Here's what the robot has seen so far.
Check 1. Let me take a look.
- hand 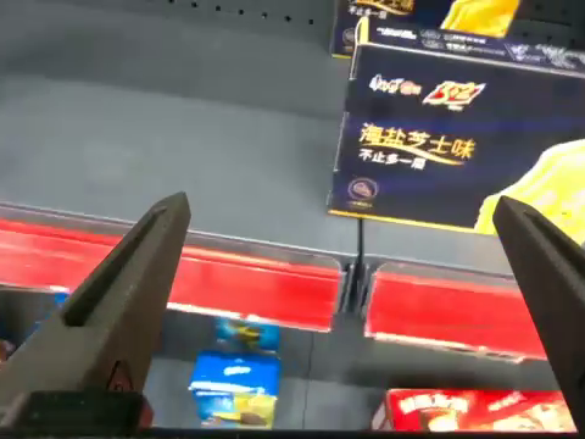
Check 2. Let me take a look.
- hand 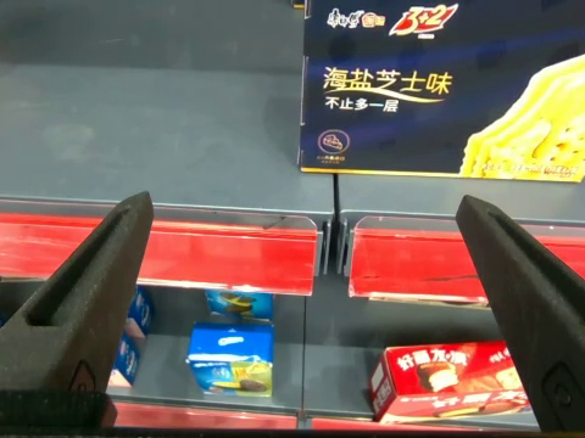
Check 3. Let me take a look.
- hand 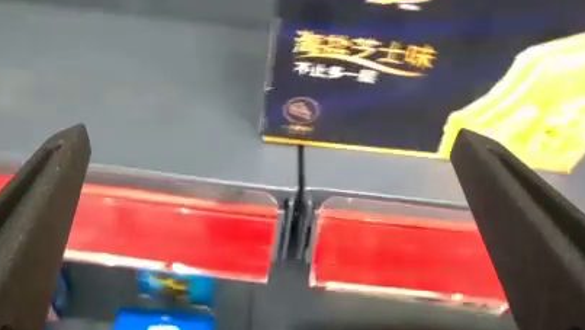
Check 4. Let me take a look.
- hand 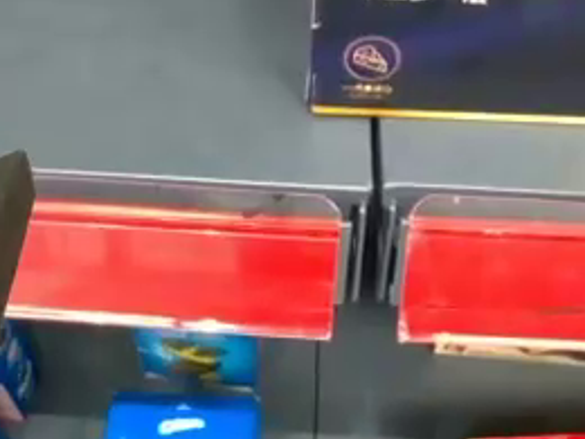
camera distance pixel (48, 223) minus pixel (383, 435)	-36.8 centimeters
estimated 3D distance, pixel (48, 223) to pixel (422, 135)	11.7 centimeters
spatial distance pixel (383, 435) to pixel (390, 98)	41.5 centimeters
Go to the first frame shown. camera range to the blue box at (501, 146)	19.8 centimeters
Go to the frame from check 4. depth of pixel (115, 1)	27.1 centimeters
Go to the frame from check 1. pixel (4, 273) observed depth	24.4 centimeters
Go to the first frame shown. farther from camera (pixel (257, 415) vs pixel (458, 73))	pixel (257, 415)
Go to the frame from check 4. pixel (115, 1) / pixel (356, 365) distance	42.0 centimeters
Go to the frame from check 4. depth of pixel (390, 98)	23.0 centimeters
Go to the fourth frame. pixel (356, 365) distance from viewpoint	62.0 centimeters
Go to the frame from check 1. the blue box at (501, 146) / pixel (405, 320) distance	10.9 centimeters
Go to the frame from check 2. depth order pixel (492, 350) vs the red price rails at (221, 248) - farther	pixel (492, 350)
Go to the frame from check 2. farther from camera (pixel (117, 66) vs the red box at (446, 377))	the red box at (446, 377)
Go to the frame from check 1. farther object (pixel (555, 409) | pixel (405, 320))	pixel (555, 409)
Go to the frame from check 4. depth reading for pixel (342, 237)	21.8 centimeters
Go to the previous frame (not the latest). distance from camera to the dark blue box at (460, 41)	20.6 centimeters
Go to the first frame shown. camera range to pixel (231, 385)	44.9 centimeters
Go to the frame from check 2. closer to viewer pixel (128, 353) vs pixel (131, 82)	pixel (131, 82)
